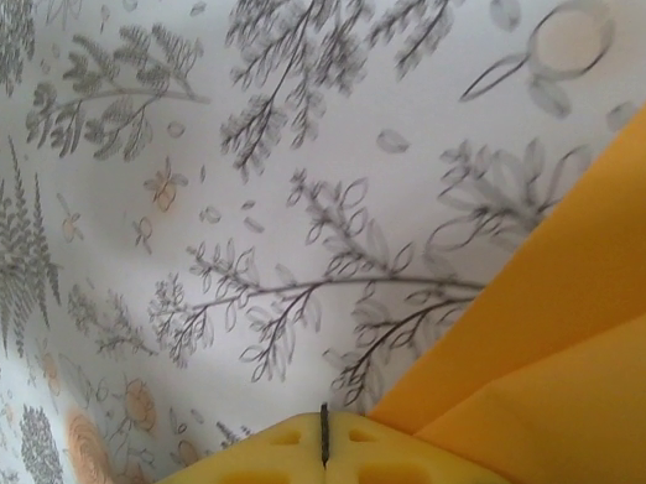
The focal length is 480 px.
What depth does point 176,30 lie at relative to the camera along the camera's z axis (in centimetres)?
11.2

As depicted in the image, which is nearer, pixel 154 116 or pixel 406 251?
pixel 406 251

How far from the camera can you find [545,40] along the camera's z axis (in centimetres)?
6.2

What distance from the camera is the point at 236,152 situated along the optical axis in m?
0.10

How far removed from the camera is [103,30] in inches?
5.24

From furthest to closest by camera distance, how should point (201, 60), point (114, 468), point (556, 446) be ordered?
point (114, 468) → point (201, 60) → point (556, 446)

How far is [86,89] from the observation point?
14.4 centimetres

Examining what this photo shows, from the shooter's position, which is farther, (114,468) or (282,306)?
(114,468)

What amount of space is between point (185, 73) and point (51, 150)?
0.08 meters

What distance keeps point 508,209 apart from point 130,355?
12.4 cm

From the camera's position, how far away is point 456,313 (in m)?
0.07

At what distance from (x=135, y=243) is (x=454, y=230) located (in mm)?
97

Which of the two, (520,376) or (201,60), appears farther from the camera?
(201,60)

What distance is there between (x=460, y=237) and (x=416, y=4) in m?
0.04

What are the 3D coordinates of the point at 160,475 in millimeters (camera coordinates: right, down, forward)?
(-50, 72, 146)

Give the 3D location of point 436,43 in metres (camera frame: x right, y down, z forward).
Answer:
(0.017, -0.029, 0.072)

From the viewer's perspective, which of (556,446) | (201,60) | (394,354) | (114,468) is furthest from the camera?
(114,468)

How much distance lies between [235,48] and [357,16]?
1.22 inches

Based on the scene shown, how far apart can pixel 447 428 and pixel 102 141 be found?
0.12 meters

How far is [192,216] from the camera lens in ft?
0.38

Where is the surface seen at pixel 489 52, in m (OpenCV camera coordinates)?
(0.023, -0.026, 0.067)

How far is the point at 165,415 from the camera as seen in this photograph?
0.14 meters

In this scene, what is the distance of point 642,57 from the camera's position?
0.183ft
